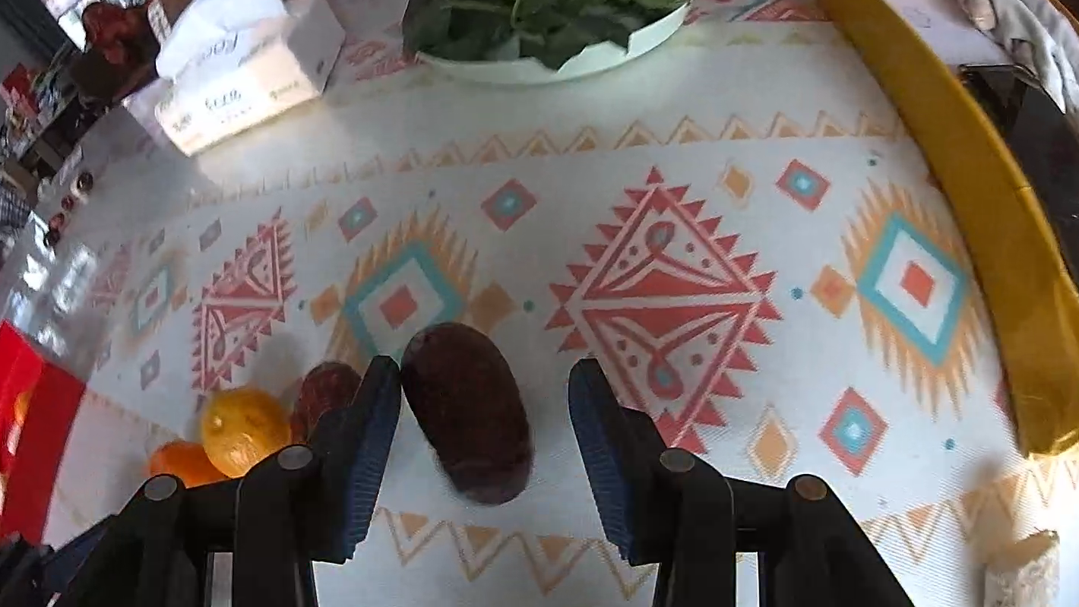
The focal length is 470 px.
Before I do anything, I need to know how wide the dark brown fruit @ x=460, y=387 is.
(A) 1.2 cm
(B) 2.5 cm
B
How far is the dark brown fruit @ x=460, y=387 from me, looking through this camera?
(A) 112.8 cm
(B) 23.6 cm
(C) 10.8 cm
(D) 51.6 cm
C
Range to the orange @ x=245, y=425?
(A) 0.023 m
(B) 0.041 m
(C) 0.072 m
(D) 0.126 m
D
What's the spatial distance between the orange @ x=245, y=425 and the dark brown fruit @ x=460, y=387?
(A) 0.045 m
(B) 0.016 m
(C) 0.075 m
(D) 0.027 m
C
